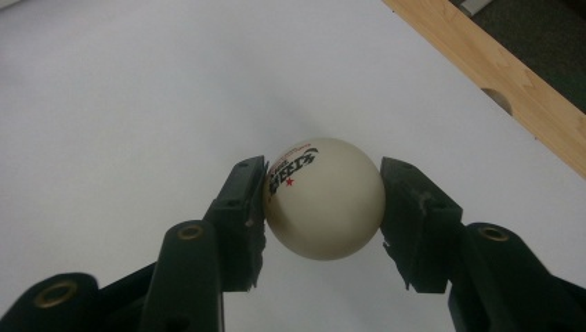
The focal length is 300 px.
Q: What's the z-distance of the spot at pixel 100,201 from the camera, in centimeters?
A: 23.4 cm.
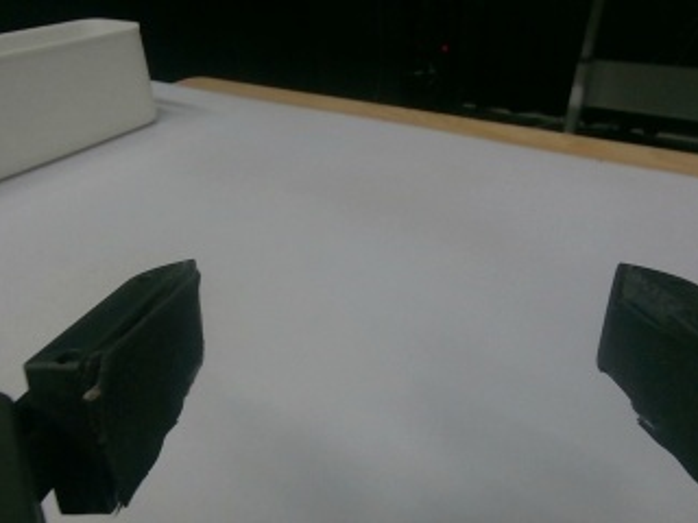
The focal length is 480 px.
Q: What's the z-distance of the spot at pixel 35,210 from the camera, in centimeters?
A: 36.1 cm.
